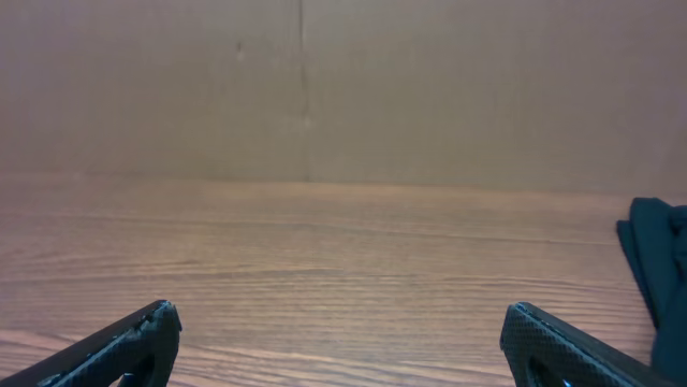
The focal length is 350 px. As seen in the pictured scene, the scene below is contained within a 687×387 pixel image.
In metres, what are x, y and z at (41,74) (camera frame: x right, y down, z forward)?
(-0.513, -0.201, 0.591)

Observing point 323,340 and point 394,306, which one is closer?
point 323,340

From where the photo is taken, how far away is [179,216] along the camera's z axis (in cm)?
52.8

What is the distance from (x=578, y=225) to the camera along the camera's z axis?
503mm

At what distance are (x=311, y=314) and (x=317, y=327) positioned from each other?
1.7 cm

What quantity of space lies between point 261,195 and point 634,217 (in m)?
0.558

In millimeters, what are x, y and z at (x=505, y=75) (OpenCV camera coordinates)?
(256, -180, 538)

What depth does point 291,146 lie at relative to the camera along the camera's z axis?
0.616m

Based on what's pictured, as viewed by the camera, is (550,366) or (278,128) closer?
(550,366)

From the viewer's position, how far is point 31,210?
1.791 ft

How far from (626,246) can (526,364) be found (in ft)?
1.589

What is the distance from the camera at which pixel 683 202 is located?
0.590 m

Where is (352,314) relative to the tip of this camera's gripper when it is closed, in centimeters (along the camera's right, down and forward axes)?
(1.2, 8.7, 25.2)

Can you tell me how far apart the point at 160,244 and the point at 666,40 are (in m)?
0.765

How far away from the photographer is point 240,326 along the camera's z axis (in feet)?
1.096

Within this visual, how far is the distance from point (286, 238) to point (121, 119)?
0.396 meters

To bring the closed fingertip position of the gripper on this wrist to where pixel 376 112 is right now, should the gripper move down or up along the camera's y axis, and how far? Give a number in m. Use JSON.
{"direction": "up", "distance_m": 0.167}

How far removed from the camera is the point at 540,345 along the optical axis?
79 mm

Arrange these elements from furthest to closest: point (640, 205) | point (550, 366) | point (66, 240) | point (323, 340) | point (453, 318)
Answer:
point (640, 205) > point (66, 240) > point (453, 318) > point (323, 340) > point (550, 366)

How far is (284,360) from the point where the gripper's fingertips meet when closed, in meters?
0.237

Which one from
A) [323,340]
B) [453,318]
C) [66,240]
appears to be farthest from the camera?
[66,240]

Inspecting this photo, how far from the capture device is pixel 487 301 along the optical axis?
1.189 ft

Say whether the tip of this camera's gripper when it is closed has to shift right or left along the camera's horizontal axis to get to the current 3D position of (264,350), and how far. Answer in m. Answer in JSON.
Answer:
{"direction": "left", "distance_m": 0.067}

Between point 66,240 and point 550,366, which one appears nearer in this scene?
point 550,366

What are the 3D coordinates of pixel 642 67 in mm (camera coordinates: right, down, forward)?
(451, -187, 516)

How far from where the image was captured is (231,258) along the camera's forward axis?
43.1 cm

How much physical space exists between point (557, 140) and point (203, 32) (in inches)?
23.52
